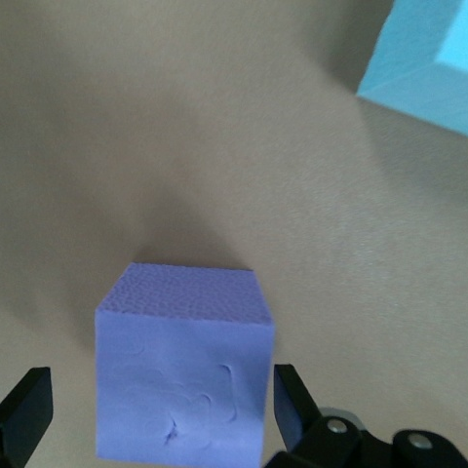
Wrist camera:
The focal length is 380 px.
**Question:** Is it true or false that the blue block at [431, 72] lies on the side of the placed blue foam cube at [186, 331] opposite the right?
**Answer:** false

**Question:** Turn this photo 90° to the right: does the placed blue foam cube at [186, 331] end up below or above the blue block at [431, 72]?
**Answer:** above

